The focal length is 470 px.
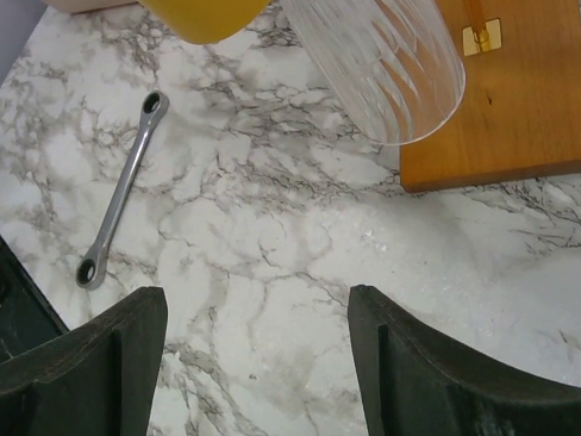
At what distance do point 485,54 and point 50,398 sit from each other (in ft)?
1.145

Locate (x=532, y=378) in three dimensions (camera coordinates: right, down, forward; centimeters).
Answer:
(4.0, 2.6, 7.6)

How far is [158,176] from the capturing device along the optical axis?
49.7 cm

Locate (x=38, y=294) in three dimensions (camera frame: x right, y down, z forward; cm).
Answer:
(-29.8, 9.1, 53.8)

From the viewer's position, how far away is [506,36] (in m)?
0.333

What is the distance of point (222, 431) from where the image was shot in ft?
1.197

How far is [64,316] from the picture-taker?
502 millimetres

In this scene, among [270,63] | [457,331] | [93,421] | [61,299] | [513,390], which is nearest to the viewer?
[513,390]

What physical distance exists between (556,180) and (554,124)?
3.6 cm

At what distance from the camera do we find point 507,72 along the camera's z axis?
1.065 ft

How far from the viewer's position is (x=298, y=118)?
42.8 cm

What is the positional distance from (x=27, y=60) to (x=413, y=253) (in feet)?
2.319

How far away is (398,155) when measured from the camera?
1.206 ft

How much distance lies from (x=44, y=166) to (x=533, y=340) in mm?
601

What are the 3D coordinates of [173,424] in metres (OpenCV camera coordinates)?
(-0.101, 0.177, 0.390)

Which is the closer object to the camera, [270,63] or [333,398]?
[333,398]

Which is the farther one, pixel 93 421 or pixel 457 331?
pixel 457 331

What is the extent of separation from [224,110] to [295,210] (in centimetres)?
15.0

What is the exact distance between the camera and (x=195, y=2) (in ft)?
0.719

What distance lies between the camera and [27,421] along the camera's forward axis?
0.065 metres

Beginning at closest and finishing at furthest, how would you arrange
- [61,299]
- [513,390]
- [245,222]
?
[513,390]
[245,222]
[61,299]

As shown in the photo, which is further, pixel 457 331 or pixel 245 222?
pixel 245 222

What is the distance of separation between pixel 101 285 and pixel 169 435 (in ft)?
0.593
